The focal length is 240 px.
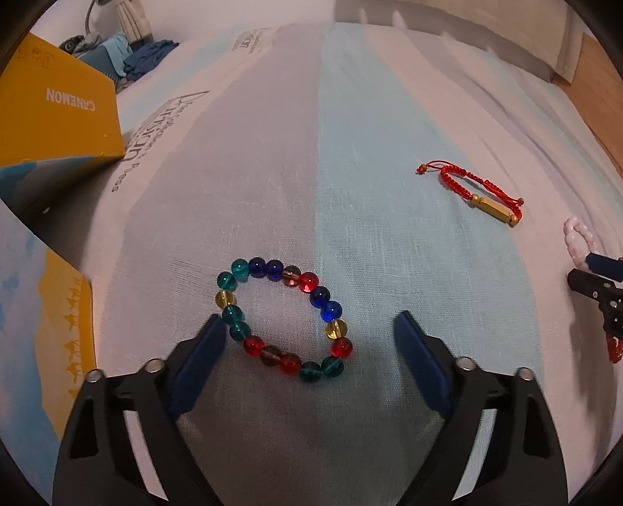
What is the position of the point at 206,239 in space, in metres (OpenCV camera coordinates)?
(-0.064, -0.010, 0.138)

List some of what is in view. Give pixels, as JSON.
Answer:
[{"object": "open yellow box", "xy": [58, 113]}, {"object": "blue-and-yellow wall", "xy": [39, 311]}, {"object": "multicoloured bead bracelet", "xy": [307, 281]}]

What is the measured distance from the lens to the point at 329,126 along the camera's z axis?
8.01 inches

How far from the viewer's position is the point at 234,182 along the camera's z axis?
164mm

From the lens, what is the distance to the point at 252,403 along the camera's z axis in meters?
0.092

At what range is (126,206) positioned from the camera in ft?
0.525

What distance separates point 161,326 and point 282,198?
0.109 meters

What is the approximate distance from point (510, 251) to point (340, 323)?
133 millimetres

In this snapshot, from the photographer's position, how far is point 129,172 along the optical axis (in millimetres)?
190

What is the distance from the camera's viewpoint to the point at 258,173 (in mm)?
169

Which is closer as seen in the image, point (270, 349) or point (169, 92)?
point (270, 349)

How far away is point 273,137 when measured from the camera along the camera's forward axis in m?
0.196

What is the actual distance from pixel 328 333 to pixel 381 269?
0.045m

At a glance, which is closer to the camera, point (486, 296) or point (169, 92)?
point (486, 296)

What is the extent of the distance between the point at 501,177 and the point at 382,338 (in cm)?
20.0

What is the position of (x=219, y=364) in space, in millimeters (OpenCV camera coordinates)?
(-43, 52, 101)

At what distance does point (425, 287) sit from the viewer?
0.118m

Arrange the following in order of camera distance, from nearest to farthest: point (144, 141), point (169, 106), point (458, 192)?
point (458, 192) < point (144, 141) < point (169, 106)
